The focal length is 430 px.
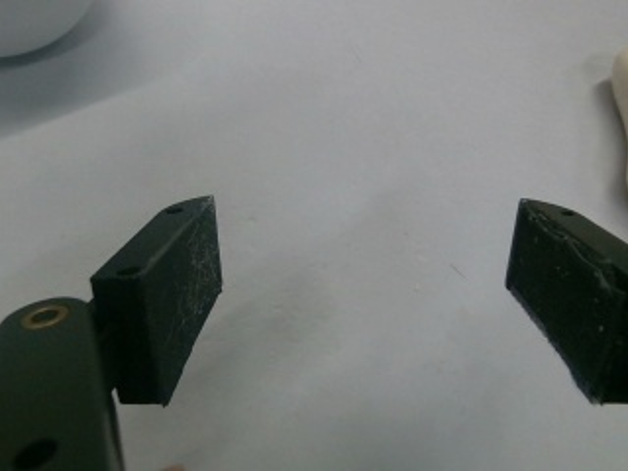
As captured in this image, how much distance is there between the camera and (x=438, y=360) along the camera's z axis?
139 millimetres

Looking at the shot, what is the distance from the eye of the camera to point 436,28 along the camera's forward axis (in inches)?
8.05

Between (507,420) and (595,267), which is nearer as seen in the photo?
(595,267)

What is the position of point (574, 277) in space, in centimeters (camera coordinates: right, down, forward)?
(5.0, 0.8, 8.0)

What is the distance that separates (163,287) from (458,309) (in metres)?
0.105

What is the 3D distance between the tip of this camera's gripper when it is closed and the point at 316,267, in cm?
4.3

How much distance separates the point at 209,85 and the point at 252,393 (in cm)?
11.8

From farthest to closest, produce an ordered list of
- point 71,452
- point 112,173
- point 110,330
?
point 112,173 → point 110,330 → point 71,452

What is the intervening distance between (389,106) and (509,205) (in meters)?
0.064

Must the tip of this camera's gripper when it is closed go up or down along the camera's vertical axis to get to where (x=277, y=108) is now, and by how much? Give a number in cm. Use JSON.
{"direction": "up", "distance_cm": 4.6}

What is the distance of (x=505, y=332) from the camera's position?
146 millimetres

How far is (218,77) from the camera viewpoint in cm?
17.4

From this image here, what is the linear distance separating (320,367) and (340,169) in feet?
0.243

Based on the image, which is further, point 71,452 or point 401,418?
point 401,418

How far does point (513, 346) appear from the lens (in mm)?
144

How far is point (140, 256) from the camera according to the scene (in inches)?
3.05

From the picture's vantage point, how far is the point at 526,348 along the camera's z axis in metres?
0.144

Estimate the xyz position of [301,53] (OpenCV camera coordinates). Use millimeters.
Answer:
(-5, -79, 186)

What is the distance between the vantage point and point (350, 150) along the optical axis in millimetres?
168

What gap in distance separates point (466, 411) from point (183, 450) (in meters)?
0.086

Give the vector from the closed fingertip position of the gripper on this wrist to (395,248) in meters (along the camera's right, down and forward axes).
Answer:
(0.019, 0.009, 0.046)

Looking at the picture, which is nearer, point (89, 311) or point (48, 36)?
point (89, 311)

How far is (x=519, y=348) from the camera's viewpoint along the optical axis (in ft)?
0.472

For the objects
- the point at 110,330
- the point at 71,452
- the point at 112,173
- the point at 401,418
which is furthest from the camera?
the point at 112,173

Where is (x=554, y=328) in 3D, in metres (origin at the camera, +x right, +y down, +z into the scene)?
(0.051, 0.020, 0.086)

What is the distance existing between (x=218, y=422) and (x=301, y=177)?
0.285 feet

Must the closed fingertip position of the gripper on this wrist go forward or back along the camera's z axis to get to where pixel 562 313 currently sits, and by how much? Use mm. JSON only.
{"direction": "back", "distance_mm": 24}
